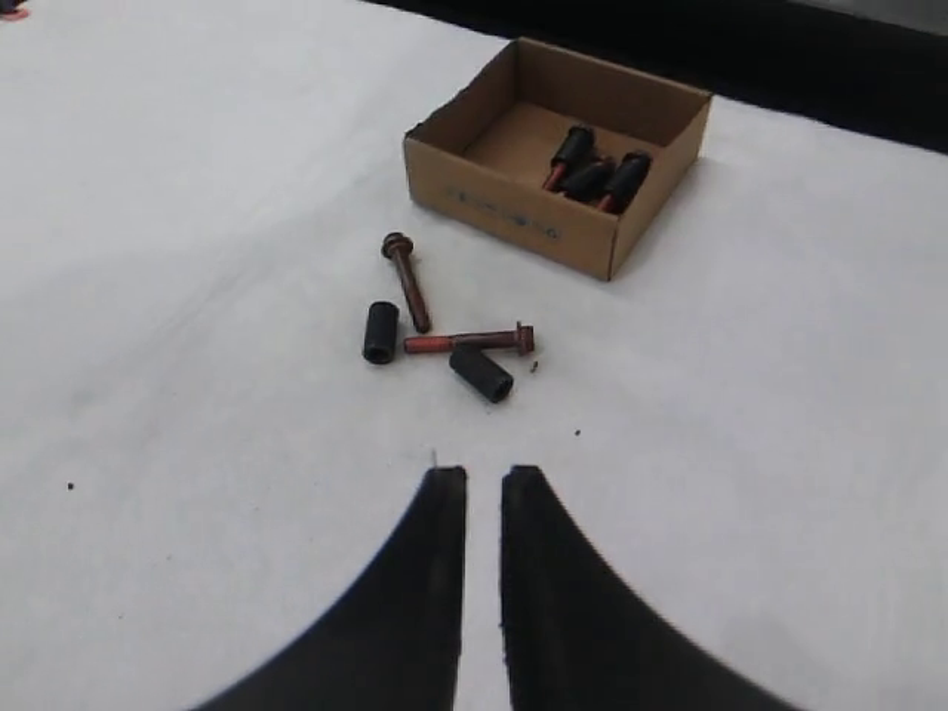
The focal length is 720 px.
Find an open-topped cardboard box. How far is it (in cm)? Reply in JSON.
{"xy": [594, 92], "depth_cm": 52.9}
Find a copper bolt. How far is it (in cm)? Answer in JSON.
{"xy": [396, 245], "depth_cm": 44.2}
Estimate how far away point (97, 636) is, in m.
0.313
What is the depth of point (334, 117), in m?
0.550
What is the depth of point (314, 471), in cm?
35.9
